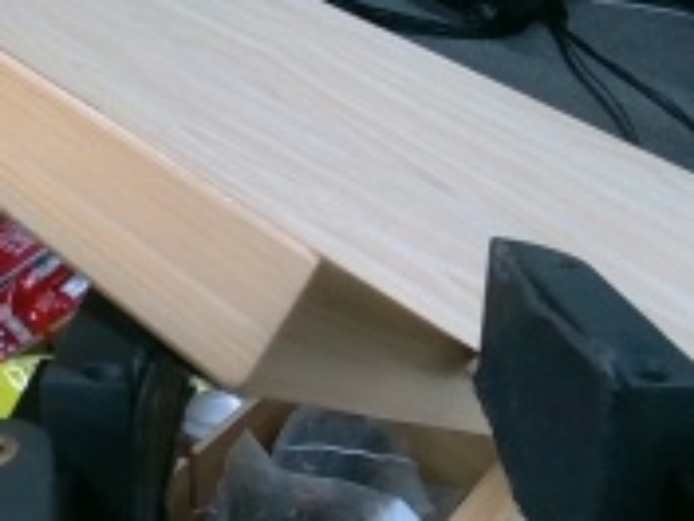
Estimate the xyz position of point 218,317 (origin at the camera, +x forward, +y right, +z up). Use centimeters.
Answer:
(7.1, -1.1, -0.5)

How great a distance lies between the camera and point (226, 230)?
7.3 centimetres

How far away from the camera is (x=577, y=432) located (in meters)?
0.078

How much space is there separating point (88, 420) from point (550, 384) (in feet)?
0.140

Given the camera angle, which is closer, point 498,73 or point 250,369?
point 250,369

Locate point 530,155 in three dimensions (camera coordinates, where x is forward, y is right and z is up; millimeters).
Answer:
(508, 104, 61)

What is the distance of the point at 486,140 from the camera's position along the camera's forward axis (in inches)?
20.22

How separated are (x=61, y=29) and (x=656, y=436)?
21.70 inches

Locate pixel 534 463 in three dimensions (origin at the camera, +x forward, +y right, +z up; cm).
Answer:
(8.6, 1.8, -2.0)

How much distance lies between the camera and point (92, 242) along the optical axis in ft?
0.250

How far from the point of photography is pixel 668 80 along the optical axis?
6.013 ft

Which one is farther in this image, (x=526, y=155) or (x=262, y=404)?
(x=526, y=155)

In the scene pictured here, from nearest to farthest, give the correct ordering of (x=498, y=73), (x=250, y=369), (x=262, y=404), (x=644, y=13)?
(x=250, y=369) < (x=262, y=404) < (x=498, y=73) < (x=644, y=13)

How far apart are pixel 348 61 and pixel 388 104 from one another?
0.175 ft

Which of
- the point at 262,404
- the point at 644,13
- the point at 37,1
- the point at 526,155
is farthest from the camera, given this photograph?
the point at 644,13

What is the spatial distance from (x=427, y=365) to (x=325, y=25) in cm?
50.9

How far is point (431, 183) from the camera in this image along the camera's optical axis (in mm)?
479

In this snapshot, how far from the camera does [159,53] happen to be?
0.543 m

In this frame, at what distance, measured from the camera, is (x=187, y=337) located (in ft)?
0.235

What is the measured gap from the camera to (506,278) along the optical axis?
9.4cm

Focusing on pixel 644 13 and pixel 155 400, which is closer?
pixel 155 400

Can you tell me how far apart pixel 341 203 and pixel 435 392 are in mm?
335
